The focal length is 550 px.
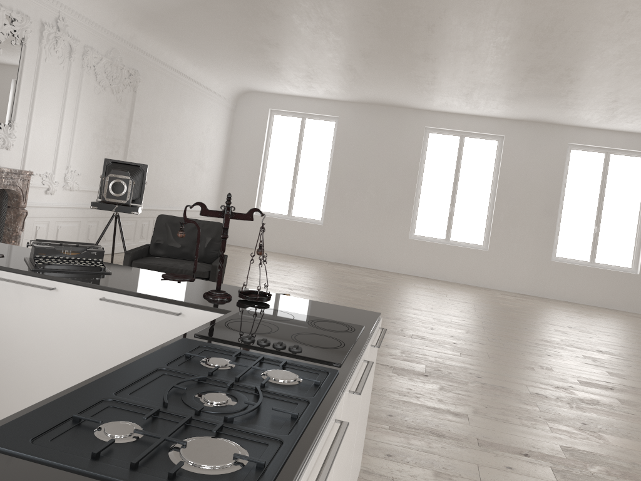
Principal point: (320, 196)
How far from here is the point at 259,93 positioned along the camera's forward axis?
13.7 metres

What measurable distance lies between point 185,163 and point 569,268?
8.57 meters

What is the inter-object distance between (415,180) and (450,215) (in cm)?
113

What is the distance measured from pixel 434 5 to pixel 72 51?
487 cm

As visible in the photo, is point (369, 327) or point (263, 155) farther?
point (263, 155)

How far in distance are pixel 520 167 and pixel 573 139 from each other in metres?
1.27

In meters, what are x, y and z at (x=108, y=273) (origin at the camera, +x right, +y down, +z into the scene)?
(-1.05, 0.38, 2.73)

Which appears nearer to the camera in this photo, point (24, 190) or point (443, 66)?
point (24, 190)

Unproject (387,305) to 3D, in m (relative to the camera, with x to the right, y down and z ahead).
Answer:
(0.99, 1.62, 8.22)

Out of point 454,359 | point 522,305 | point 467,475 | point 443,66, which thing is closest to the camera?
point 467,475

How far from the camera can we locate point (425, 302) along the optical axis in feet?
29.5

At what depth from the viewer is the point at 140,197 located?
672 centimetres

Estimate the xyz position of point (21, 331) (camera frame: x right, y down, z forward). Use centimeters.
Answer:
(-135, 61, 250)

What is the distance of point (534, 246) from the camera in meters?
12.3

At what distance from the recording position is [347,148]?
1316 centimetres

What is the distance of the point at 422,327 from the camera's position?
6.99 meters

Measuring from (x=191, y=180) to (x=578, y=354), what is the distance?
820 centimetres

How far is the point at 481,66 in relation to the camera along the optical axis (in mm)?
8570

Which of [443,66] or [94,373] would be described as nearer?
[94,373]

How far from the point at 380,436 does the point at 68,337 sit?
198 cm

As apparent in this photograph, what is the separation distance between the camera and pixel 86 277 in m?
2.56

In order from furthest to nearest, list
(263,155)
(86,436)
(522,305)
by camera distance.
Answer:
1. (263,155)
2. (522,305)
3. (86,436)

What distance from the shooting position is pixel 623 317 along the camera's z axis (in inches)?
426
